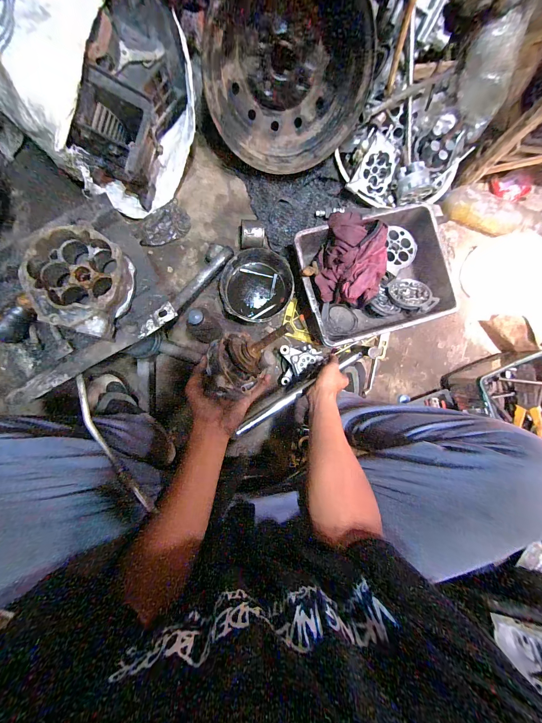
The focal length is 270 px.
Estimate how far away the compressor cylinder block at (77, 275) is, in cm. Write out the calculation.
Endpoints: (19, 281), (135, 281)
Real size ≈ 13.8 cm
Size in the image = 135 − 19 = 116 px
Depth = focal length × real size / size in the image = 270 × 13.8 / 116 = 32.1 cm
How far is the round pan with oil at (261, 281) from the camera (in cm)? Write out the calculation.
Endpoints: (256, 248), (256, 324)
Real size ≈ 21.0 cm
Size in the image = 324 − 248 = 76 px
Depth = focal length × real size / size in the image = 270 × 21.0 / 76 = 74.6 cm
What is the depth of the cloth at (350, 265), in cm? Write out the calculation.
Endpoints: (351, 211), (351, 306)
Real size ≈ 23.8 cm
Size in the image = 306 − 211 = 95 px
Depth = focal length × real size / size in the image = 270 × 23.8 / 95 = 67.6 cm
